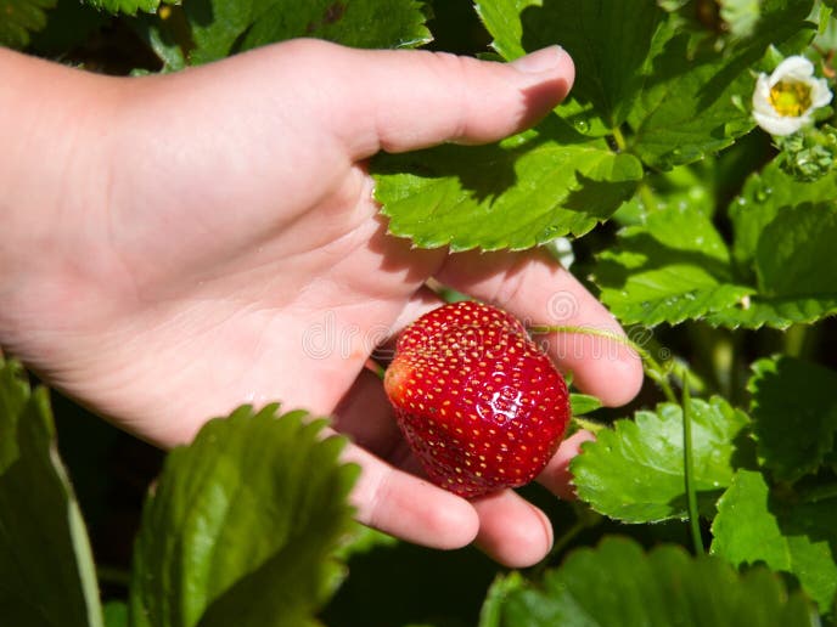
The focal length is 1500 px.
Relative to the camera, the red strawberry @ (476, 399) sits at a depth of 32 cm.
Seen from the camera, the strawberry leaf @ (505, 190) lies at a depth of 33 cm.
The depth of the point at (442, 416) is 32 cm.
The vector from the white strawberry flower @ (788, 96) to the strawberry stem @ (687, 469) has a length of 8 cm.
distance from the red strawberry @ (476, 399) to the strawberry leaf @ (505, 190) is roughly 5 cm
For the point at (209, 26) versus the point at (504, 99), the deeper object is the point at (209, 26).
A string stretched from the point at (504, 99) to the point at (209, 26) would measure 9 cm.
